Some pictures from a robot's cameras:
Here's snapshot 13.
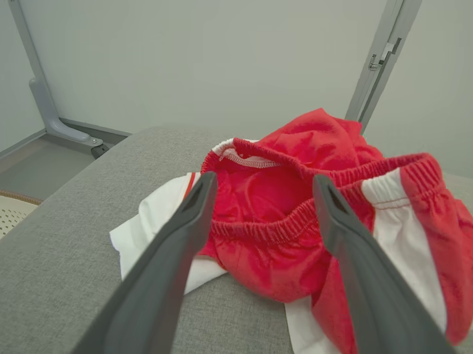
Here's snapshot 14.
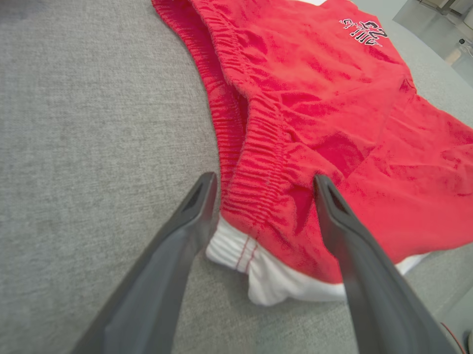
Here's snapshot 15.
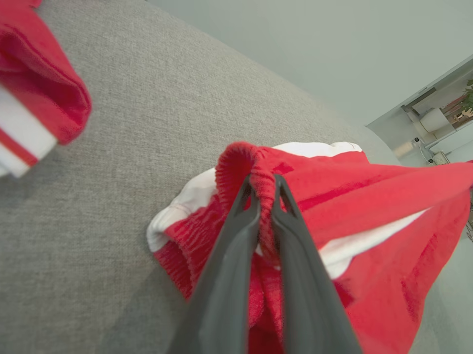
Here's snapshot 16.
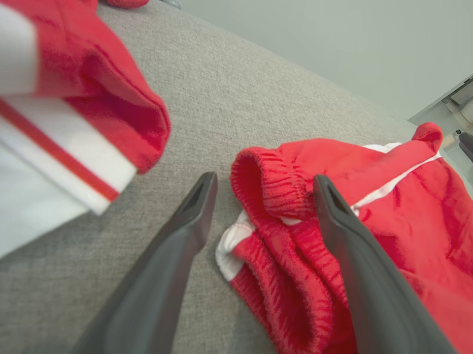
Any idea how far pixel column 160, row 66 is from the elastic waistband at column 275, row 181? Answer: 10.9 centimeters
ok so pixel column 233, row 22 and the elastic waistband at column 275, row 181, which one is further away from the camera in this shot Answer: Pixel column 233, row 22
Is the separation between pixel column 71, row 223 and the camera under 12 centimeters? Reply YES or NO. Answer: YES
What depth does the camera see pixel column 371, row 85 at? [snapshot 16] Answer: 69.4 centimeters
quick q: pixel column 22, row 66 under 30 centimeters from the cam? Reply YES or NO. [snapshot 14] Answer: YES
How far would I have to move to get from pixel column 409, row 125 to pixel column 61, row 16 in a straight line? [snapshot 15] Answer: 440.6 centimeters
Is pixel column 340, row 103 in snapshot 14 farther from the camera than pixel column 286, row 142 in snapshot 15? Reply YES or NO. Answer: NO
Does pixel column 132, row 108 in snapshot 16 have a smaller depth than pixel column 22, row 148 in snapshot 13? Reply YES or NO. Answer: YES
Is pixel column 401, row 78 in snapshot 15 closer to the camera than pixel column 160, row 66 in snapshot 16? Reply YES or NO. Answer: NO
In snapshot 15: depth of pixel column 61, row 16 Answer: 15.2 centimeters
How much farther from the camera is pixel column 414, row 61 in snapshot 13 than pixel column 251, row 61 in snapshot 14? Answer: 31.1 centimeters
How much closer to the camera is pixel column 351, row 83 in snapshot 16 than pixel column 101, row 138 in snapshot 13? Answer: 16.8 centimeters
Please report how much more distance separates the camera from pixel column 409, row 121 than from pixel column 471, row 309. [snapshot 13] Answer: 45.2 centimeters
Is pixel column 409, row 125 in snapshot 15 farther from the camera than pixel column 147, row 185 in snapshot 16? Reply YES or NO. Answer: YES
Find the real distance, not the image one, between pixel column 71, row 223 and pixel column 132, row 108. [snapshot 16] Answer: 4.8 centimeters
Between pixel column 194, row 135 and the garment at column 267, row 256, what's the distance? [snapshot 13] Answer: 25.3 centimeters
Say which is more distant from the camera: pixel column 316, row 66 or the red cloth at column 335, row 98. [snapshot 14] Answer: Pixel column 316, row 66
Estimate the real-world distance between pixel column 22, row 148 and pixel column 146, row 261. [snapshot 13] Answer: 99.7 centimeters
